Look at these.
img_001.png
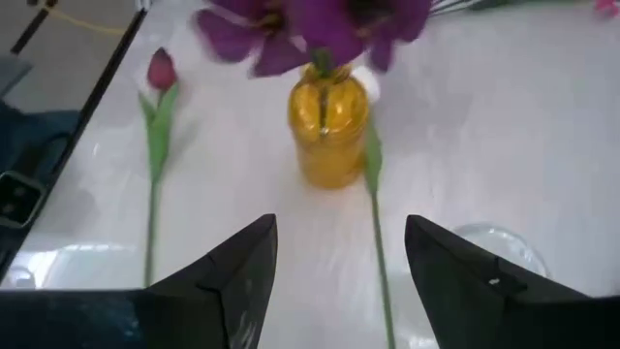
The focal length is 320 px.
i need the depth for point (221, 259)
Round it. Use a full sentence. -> The distance from the camera to point (221, 259) is 7 centimetres.
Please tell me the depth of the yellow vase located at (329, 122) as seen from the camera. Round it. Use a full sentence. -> The distance between the lens and the yellow vase located at (329, 122) is 23 centimetres.
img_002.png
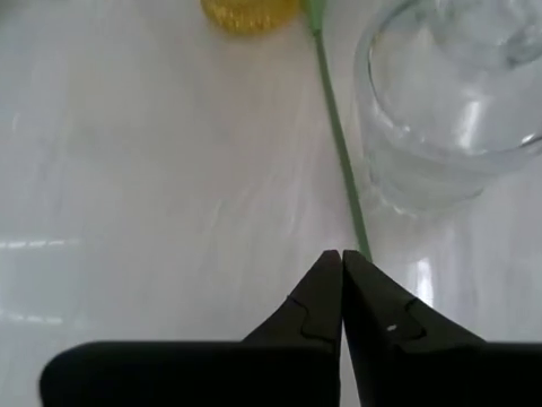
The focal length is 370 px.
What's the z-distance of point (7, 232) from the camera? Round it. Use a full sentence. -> The depth of point (7, 232) is 21 centimetres.
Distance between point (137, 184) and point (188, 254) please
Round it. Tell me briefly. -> Straight-line distance, point (137, 184) to point (188, 254): 5 centimetres.
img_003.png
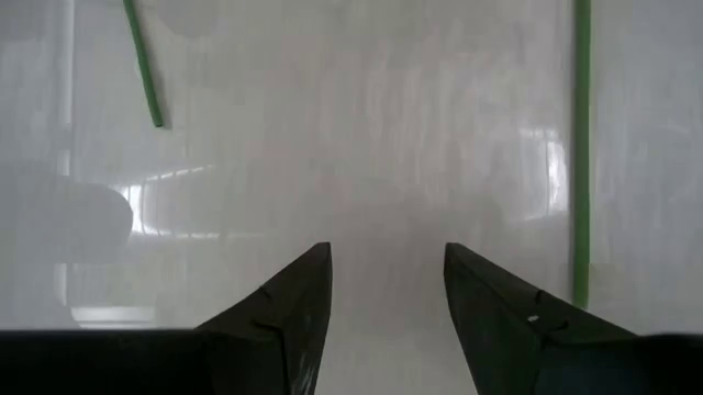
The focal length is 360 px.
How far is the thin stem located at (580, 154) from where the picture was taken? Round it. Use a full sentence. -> The thin stem located at (580, 154) is at a depth of 13 centimetres.
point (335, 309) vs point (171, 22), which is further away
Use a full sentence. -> Of point (335, 309) and point (171, 22), the one farther from the camera is point (171, 22).
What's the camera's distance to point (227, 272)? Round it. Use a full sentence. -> Point (227, 272) lies at roughly 16 centimetres from the camera.
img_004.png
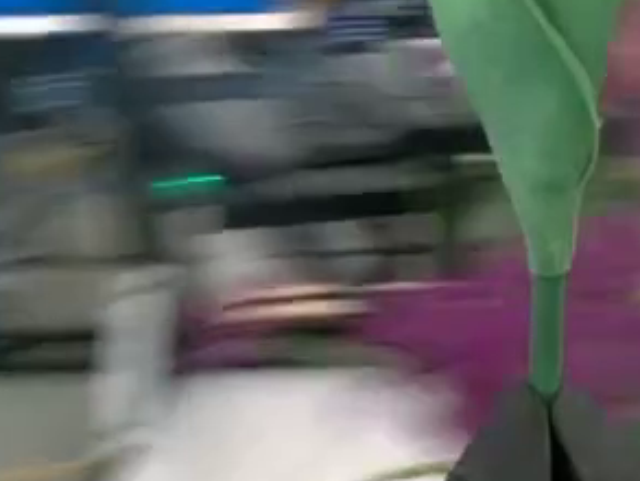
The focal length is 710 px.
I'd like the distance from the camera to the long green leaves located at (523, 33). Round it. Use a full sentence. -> The long green leaves located at (523, 33) are at a depth of 9 centimetres.
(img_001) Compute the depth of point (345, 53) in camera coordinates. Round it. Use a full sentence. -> Measured from the camera, point (345, 53) is 17 centimetres away.
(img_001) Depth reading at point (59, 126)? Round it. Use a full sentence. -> Relative to the camera, point (59, 126) sits at a depth of 36 centimetres.
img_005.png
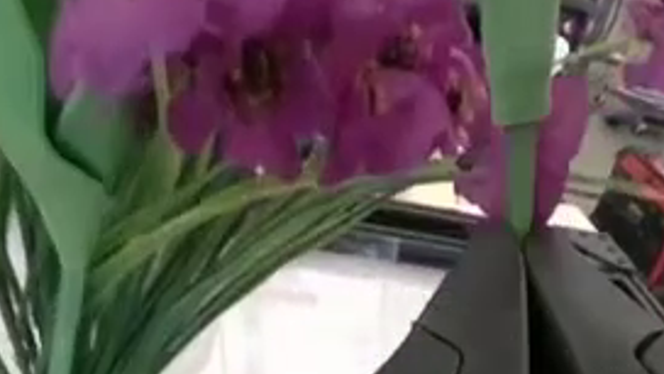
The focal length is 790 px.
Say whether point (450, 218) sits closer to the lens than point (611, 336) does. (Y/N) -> N
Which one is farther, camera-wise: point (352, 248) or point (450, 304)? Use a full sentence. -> Checking point (352, 248) against point (450, 304), the farther from the camera turns out to be point (352, 248).
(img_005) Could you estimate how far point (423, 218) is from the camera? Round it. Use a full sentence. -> Point (423, 218) sits 69 centimetres from the camera.
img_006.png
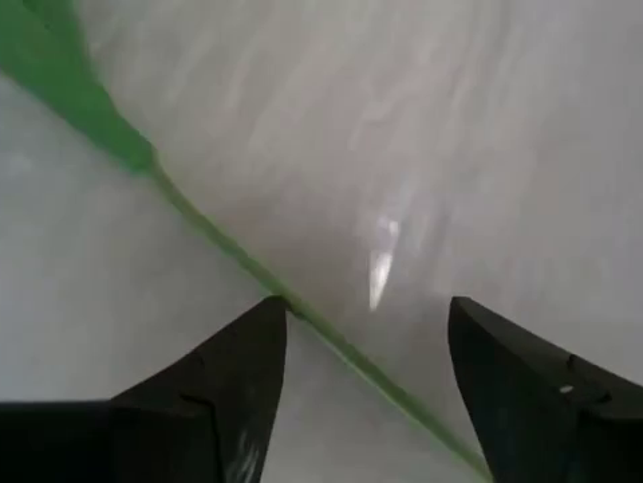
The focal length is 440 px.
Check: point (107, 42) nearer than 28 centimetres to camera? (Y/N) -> Y
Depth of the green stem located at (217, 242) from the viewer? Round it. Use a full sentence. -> The range from the camera to the green stem located at (217, 242) is 13 centimetres.
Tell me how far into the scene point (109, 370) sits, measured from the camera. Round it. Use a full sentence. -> Seen from the camera, point (109, 370) lies at a depth of 12 centimetres.
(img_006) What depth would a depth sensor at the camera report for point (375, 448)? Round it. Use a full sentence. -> Point (375, 448) has a depth from the camera of 12 centimetres.
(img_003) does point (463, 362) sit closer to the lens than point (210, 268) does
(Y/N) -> Y
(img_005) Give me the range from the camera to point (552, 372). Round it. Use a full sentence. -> From where the picture was taken, point (552, 372) is about 8 centimetres away.
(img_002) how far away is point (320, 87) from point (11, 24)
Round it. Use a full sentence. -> Point (320, 87) lies at a distance from point (11, 24) of about 22 centimetres.
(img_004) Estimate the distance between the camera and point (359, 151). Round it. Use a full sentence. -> Looking through the camera, point (359, 151) is about 103 centimetres away.
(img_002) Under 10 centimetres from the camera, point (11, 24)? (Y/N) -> N
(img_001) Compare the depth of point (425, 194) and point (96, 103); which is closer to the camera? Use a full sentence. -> Looking at point (425, 194) and point (96, 103), the camera sits closer to point (425, 194).
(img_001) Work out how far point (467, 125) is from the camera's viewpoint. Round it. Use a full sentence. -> The distance between the camera and point (467, 125) comes out to 33 centimetres.
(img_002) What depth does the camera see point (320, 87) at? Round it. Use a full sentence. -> The distance between the lens and point (320, 87) is 21 centimetres.
